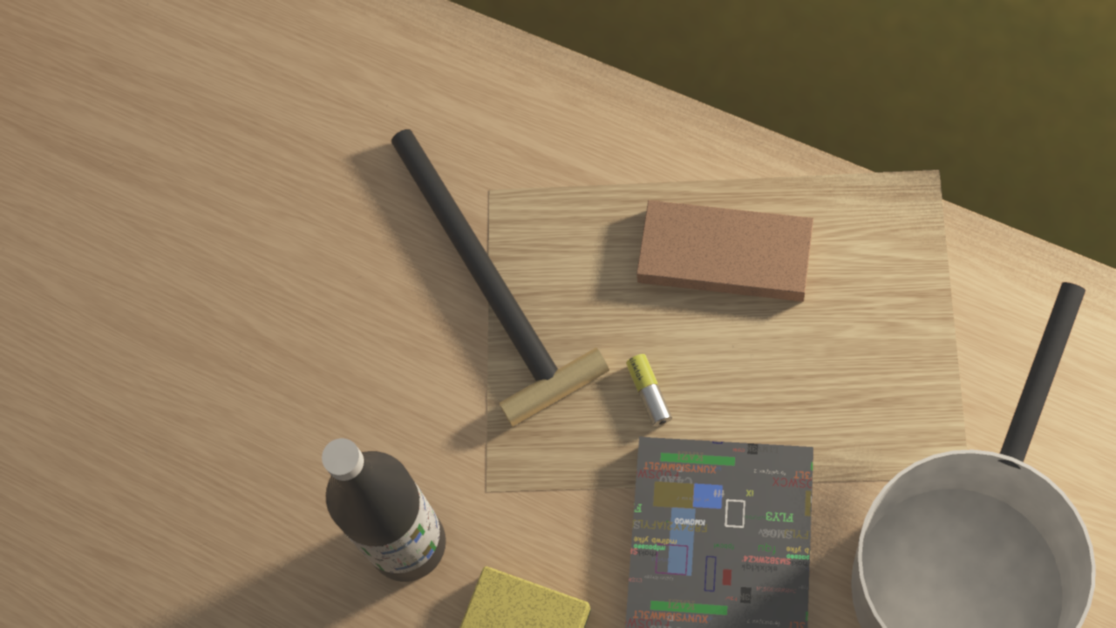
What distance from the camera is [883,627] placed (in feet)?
4.557

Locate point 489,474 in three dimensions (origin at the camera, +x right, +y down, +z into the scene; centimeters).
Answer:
(-6.7, 15.7, 158.7)

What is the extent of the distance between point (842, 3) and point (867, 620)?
77.3 cm

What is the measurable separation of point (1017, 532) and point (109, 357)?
913mm

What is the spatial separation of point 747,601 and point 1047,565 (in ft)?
0.917

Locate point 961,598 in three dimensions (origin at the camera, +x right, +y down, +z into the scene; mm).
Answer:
(371, 262, 1501)

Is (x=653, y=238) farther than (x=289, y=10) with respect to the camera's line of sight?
No

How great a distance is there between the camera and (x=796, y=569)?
1.504 metres

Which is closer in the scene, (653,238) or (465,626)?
(465,626)

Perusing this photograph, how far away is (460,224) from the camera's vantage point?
165.8 centimetres

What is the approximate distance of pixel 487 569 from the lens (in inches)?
60.12

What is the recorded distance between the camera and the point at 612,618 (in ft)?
5.010

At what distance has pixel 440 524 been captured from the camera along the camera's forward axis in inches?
61.06

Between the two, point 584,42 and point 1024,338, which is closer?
point 1024,338

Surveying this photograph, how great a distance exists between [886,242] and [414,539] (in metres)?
0.564

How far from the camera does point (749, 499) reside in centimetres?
153.2

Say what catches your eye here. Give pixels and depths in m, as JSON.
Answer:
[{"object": "hammer", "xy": [499, 296], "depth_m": 1.626}, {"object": "battery", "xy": [649, 390], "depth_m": 1.581}]

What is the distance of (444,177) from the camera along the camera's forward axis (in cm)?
170.8
